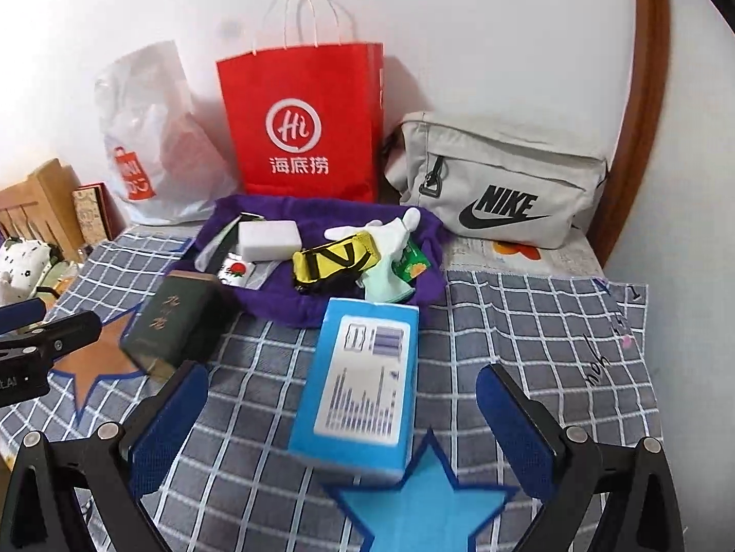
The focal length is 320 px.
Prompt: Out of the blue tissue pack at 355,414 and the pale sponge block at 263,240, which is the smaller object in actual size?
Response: the pale sponge block

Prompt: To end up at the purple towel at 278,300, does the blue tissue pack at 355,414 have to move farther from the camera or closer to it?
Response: farther

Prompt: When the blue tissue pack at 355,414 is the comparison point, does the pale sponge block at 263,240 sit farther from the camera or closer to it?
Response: farther

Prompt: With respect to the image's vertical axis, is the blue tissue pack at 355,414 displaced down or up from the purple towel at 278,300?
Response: down

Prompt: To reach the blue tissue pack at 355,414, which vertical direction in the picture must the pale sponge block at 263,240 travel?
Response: down

